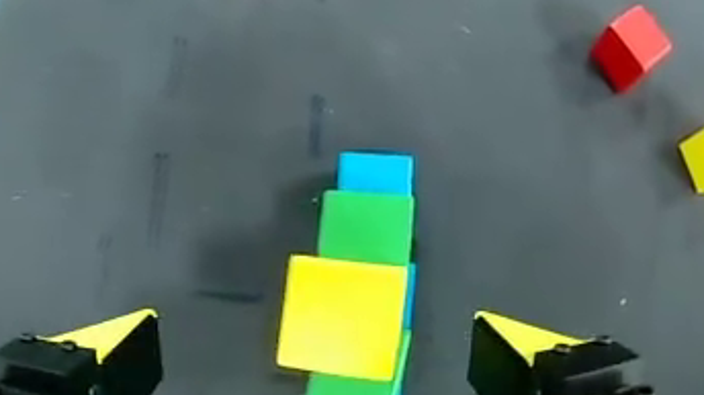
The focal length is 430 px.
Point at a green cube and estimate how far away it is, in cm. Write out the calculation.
Position in the image: (363, 224)
Edge pixels: (319, 224), (413, 231)
Size in the image = √((413 - 319)² + (231 - 224)²) = 94 px
Physical size ≈ 3.1 cm
Depth = focal length × physical size / size in the image = 430 × 3.1 / 94 = 14.2 cm
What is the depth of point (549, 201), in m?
0.184
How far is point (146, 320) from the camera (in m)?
0.098
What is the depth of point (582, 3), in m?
0.205
